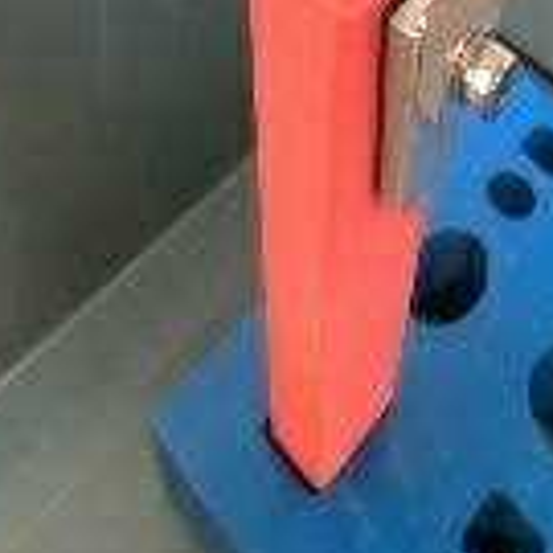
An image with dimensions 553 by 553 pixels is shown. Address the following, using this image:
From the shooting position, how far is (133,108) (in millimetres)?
303

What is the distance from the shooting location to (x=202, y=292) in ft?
1.056

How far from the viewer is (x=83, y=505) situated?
273 millimetres

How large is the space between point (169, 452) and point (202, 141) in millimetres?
147

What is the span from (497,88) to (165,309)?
23.2 centimetres

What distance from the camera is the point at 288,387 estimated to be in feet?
0.628

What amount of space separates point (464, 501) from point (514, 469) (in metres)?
0.022

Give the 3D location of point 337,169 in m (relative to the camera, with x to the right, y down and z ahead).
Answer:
(0.012, -0.016, 0.127)

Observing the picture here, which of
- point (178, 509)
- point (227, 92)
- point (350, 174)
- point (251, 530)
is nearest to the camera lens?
point (350, 174)

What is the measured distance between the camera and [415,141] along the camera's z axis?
0.407ft

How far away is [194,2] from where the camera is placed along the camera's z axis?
1.007 feet

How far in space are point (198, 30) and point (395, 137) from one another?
21.2 cm

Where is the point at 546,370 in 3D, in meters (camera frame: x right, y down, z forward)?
(0.112, 0.029, 0.259)

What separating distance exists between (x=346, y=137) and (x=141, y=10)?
19.5cm

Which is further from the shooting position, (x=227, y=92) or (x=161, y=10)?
(x=227, y=92)

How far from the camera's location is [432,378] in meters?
0.244

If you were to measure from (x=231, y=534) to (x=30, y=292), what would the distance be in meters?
0.137

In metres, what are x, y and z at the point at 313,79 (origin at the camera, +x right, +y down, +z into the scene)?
(0.007, -0.027, 0.116)

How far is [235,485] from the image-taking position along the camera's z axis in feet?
0.738

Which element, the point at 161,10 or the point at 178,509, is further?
the point at 161,10

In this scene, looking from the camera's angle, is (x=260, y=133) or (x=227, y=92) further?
(x=227, y=92)

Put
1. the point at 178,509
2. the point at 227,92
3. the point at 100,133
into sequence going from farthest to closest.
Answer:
the point at 227,92, the point at 100,133, the point at 178,509

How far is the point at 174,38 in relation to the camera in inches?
12.05
